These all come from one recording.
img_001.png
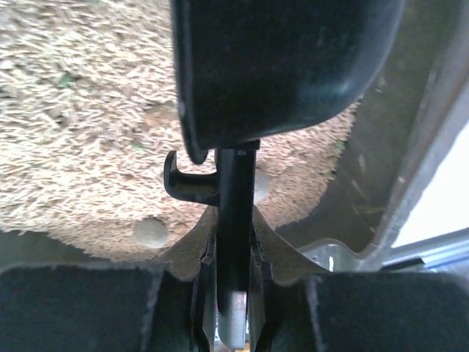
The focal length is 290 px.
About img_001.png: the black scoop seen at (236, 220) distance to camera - 94 millimetres.
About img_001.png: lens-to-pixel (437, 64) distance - 116 millimetres.
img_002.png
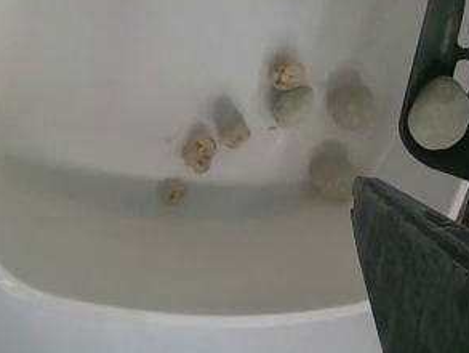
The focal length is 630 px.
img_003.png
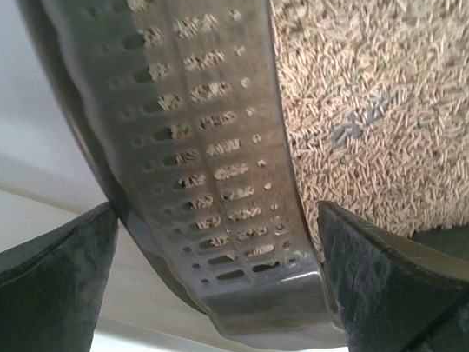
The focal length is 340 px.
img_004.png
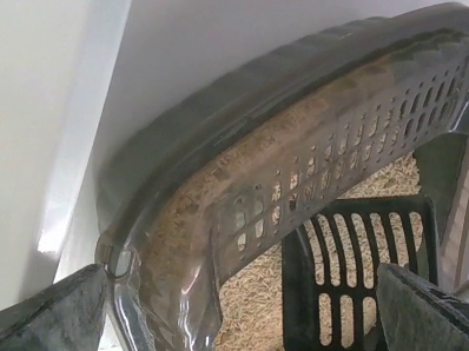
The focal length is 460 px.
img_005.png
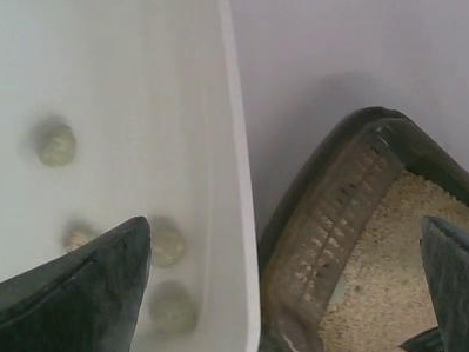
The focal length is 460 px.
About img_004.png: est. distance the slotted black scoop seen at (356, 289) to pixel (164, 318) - 132 millimetres.
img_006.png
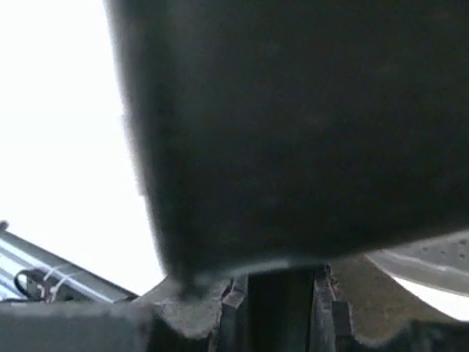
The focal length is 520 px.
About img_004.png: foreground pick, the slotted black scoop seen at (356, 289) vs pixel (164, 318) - Pixel (164, 318).
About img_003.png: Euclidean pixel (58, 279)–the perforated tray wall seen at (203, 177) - 54 millimetres.
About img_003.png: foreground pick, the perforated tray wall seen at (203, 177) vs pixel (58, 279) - Pixel (58, 279).
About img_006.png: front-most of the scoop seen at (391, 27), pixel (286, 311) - The scoop seen at (391, 27).
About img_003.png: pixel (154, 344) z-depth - 151 millimetres.
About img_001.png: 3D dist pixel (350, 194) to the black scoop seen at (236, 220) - 158 millimetres.
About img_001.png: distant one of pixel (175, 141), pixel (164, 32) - Pixel (175, 141).
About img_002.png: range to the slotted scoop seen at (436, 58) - 293 millimetres.
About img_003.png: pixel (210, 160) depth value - 114 millimetres.
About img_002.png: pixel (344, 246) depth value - 464 millimetres.
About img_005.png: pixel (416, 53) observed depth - 523 millimetres.
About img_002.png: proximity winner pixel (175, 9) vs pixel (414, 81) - Pixel (414, 81).
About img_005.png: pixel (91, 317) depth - 110 millimetres.
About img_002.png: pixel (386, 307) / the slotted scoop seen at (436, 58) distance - 190 millimetres.
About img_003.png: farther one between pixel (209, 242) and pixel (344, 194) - Pixel (344, 194).
